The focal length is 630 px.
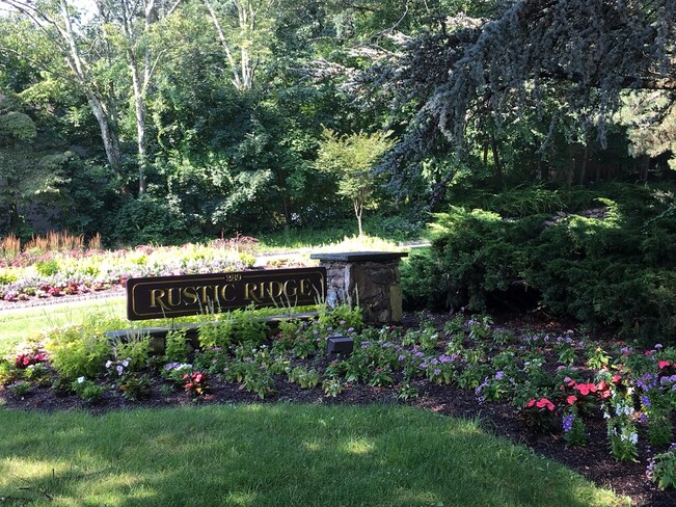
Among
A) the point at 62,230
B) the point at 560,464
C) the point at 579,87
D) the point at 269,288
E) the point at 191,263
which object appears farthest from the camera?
the point at 62,230

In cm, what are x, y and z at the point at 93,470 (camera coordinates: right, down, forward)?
(-123, 109, 317)

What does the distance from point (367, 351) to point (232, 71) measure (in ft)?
72.6

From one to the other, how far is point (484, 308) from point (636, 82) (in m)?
2.90

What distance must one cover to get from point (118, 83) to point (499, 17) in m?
21.9

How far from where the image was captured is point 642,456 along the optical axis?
3083 millimetres

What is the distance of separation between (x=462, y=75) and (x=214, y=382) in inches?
116

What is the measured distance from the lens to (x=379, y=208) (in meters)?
21.9

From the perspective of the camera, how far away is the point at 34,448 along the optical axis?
3568 millimetres

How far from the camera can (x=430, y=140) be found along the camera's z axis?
12.1 feet

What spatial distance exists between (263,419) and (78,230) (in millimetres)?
19328

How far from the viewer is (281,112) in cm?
2290

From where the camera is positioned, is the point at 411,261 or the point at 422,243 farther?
the point at 422,243

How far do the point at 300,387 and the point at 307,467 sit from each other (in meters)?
1.54

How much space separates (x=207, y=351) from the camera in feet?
17.4

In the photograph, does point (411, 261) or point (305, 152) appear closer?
point (411, 261)

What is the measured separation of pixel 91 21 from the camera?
2496cm

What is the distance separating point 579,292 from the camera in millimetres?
5292

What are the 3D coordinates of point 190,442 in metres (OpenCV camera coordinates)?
(-0.82, 1.05, 3.48)

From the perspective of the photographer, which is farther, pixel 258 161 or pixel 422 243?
pixel 258 161

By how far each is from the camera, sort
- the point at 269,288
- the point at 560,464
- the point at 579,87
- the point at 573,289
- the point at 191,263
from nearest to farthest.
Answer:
the point at 560,464 < the point at 579,87 < the point at 573,289 < the point at 269,288 < the point at 191,263

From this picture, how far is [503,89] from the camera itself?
12.1 ft

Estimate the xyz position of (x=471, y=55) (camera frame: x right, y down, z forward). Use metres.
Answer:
(0.69, -1.02, 3.29)
